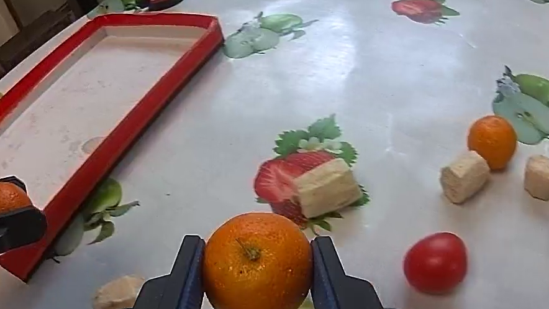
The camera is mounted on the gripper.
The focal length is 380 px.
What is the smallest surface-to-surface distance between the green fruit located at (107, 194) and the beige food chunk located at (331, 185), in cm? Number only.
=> 13.3
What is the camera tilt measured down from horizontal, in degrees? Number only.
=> 47
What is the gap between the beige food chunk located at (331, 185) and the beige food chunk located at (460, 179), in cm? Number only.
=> 5.1
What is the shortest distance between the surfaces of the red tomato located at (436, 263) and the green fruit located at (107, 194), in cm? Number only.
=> 19.7
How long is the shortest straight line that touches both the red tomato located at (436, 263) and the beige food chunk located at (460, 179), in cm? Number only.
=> 3.6
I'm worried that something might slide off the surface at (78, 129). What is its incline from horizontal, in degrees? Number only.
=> 1
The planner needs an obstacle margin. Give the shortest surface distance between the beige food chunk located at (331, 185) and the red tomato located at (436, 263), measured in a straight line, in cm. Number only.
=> 4.8
